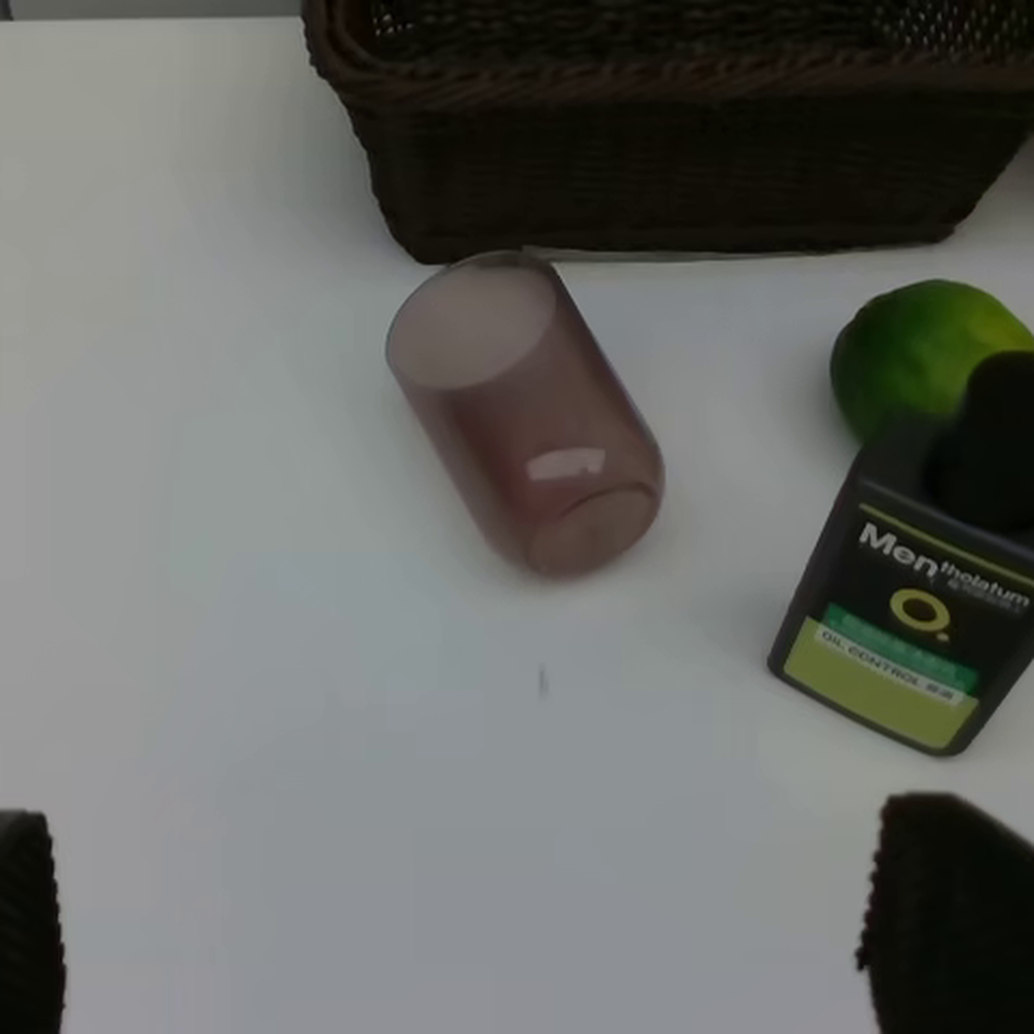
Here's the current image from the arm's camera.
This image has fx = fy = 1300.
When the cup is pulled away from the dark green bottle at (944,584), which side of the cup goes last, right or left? Right
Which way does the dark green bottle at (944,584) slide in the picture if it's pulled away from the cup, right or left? Right
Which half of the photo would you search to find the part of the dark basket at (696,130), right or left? Right
